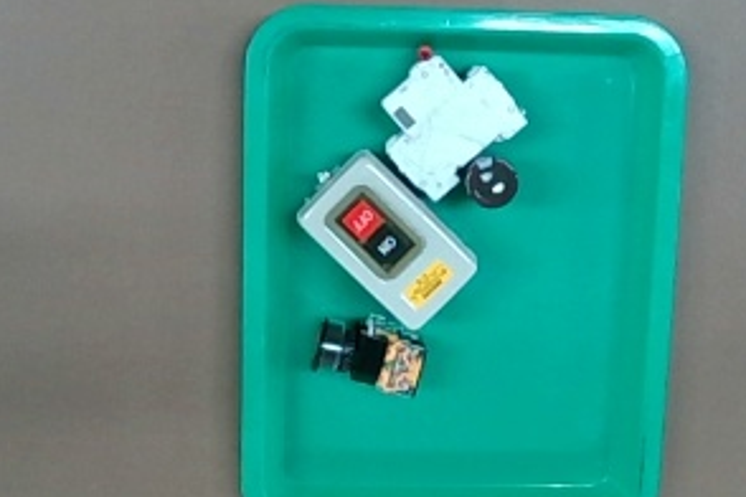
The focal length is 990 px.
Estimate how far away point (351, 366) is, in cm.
60.0
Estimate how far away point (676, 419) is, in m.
0.649
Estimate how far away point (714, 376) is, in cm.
64.6
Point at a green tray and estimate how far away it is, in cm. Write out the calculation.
Position in the image: (531, 432)
Edges: (244, 269), (670, 281)
Size in pixels = √((670 - 244)² + (281 - 269)²) = 426 px
Physical size ≈ 26.0 cm
Distance = focal length × physical size / size in pixels = 990 × 26.0 / 426 = 60.4 cm
